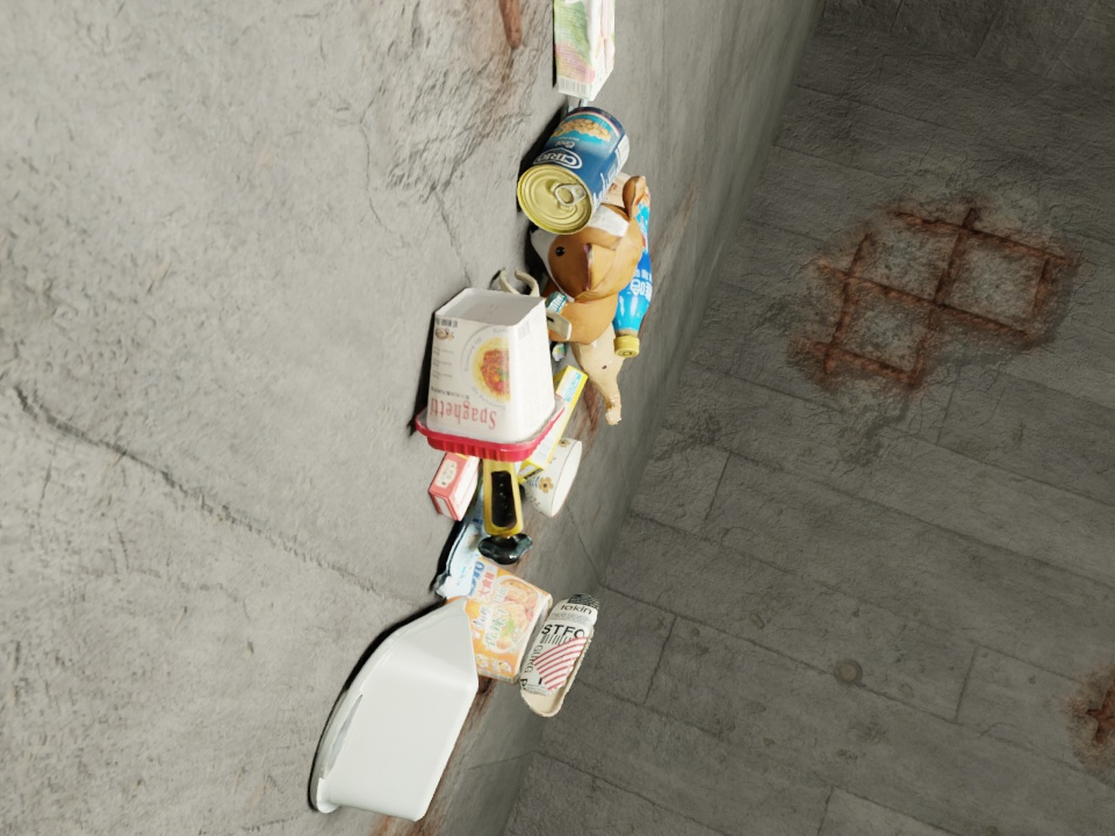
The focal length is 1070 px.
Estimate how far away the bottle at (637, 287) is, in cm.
128.1
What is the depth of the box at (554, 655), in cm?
134.1
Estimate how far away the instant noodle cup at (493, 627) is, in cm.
134.8
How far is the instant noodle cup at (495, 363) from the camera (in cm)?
93.4
